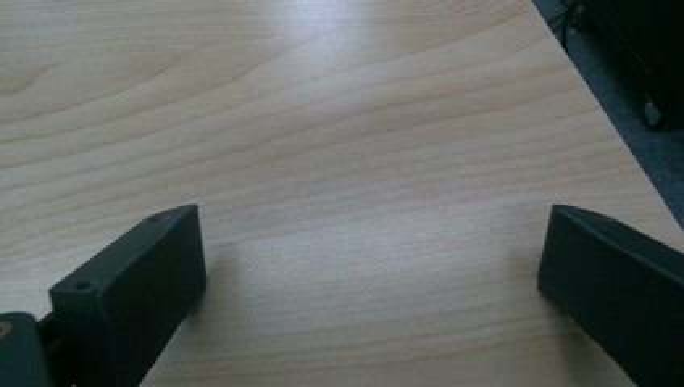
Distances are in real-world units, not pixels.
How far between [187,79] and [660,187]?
1.142 metres

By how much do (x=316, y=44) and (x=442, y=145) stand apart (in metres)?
0.066

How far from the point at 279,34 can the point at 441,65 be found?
2.60 inches

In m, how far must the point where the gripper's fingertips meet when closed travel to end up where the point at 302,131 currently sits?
0.037

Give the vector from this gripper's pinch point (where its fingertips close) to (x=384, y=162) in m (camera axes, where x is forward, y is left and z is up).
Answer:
(0.003, -0.005, 0.017)

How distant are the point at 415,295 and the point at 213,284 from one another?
0.056m

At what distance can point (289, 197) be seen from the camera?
11.0 centimetres

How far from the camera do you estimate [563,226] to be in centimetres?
7.5

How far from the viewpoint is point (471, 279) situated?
9.8 centimetres

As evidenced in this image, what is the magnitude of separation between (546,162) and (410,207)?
0.049 m

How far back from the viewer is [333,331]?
9.2 centimetres

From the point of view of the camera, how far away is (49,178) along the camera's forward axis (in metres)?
0.113

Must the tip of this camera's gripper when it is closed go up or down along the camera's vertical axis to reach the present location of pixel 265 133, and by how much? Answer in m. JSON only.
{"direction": "up", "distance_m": 0.027}

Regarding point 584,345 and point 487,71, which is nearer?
point 584,345

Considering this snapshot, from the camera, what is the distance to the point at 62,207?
10.8 centimetres

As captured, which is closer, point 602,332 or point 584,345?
point 602,332

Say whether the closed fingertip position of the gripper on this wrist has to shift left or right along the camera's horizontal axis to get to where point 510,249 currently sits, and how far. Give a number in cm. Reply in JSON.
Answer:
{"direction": "right", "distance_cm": 4.1}

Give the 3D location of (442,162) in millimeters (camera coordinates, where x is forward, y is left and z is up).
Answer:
(116, -33, 10)

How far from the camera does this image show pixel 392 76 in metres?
0.133

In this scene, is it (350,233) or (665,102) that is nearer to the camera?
(350,233)

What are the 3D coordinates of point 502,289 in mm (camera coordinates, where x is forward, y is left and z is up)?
(97, -45, -27)

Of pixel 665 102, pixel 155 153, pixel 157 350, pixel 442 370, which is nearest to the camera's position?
pixel 157 350

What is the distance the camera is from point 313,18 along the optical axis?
0.148 m

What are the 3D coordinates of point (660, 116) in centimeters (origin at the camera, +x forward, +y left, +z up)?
(94.3, -86.4, 20.7)

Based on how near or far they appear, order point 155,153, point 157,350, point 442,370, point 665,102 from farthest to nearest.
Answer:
1. point 665,102
2. point 155,153
3. point 442,370
4. point 157,350

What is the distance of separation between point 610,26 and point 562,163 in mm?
1235

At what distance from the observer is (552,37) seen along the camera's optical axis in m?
0.143
